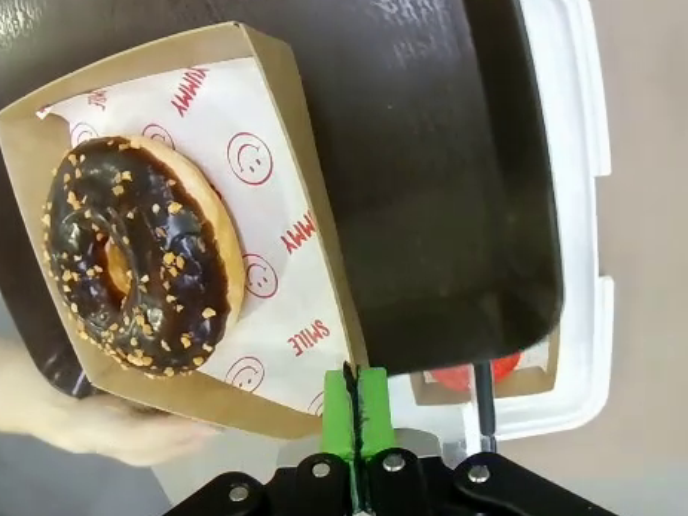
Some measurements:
Question: What is the direct line distance between the cardboard box at (309,179) and the chocolate donut at (140,255)?
Answer: ~5.7 centimetres

Question: Could you work out the distance between the surface at (26,408) and the surface at (308,259)?
Answer: ~30.0 centimetres

Question: What's farther from the viewpoint: the surface at (308,259) or the surface at (24,305)?
Answer: the surface at (24,305)

Question: How far from the camera would you say the chocolate donut at (140,255) is?
Answer: ~15.7 centimetres

Question: Say the depth of the cardboard box at (309,179).
Answer: ~15.7 centimetres

